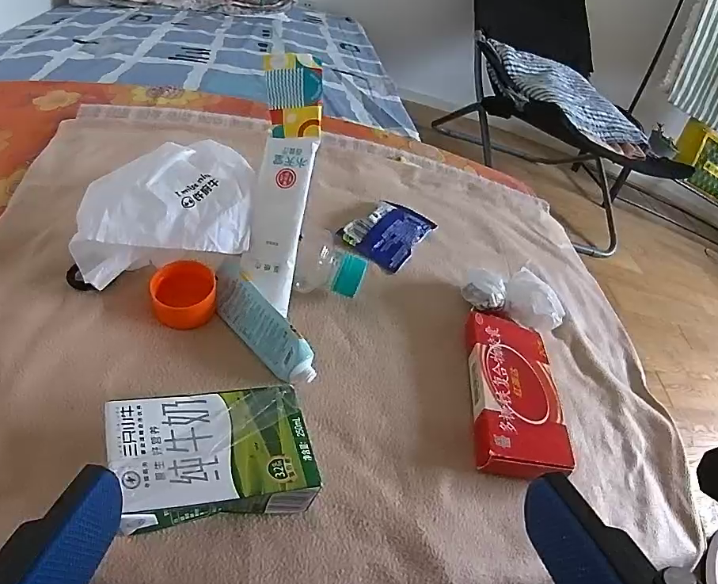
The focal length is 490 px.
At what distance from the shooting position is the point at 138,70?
0.756 metres

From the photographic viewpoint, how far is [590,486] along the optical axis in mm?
340

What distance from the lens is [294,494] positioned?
22.9 centimetres

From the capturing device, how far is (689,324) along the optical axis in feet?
4.418

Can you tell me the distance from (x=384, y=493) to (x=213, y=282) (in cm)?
18.1

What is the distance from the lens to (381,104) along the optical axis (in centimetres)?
89.9

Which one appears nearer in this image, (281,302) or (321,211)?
(281,302)

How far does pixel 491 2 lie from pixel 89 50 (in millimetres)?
1315

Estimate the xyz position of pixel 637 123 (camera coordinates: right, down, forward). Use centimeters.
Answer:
(110.2, -67.9, 162.5)

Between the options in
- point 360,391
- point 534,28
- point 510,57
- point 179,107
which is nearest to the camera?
point 360,391

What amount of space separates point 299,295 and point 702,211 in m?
2.797

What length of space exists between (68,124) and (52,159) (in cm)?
8.7

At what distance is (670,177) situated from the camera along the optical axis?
1180 millimetres

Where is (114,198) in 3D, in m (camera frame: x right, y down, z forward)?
(-0.173, -0.070, 0.316)

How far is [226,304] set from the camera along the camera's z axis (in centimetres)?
33.9

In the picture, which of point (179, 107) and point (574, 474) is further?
point (179, 107)

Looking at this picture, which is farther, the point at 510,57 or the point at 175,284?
the point at 510,57

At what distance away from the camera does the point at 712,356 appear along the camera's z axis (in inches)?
49.44

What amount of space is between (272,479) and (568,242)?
56.3cm

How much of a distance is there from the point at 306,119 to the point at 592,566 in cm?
32.4

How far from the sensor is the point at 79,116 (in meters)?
0.500

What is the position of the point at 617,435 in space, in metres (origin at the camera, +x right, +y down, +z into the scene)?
(0.240, 0.125, 0.390)

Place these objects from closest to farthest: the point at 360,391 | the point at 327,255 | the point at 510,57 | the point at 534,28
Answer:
1. the point at 360,391
2. the point at 327,255
3. the point at 510,57
4. the point at 534,28
